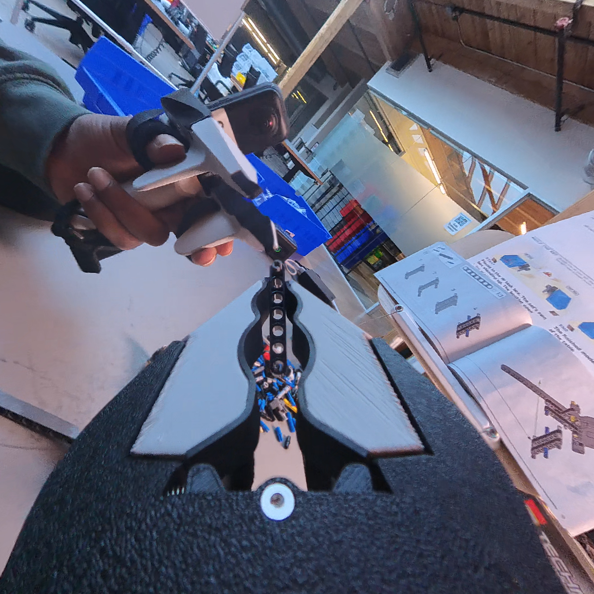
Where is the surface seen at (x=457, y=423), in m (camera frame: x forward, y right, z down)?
(0.071, 0.038, 0.030)

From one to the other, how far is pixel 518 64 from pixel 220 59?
3883mm

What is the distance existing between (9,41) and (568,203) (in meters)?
4.538

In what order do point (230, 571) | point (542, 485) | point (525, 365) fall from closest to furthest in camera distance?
point (230, 571) < point (542, 485) < point (525, 365)

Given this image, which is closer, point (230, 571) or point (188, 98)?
point (230, 571)

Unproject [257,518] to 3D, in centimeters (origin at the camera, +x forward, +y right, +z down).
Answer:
(4.7, -0.7, 3.7)

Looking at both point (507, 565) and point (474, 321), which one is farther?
point (474, 321)

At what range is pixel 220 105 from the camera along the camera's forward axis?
0.247m

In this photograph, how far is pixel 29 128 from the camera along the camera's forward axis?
8.03 inches

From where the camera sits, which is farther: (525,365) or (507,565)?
(525,365)

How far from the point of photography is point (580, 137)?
3.586m

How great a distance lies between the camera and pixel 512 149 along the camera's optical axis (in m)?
3.972

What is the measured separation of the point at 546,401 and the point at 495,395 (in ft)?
0.167

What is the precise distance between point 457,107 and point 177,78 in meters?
4.140

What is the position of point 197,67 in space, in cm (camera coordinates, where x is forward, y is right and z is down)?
(439.8, -146.8, -331.1)

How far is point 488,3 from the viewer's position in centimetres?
387.4

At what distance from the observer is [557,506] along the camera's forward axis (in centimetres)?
30.2

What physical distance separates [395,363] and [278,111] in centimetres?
24.8

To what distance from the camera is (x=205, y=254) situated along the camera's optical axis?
0.661 ft

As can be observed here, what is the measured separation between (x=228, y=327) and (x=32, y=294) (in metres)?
0.218

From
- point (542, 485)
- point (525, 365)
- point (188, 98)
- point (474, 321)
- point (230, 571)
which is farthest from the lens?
point (474, 321)

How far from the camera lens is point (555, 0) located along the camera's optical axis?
289.1 cm

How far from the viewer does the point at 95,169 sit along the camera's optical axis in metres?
0.189
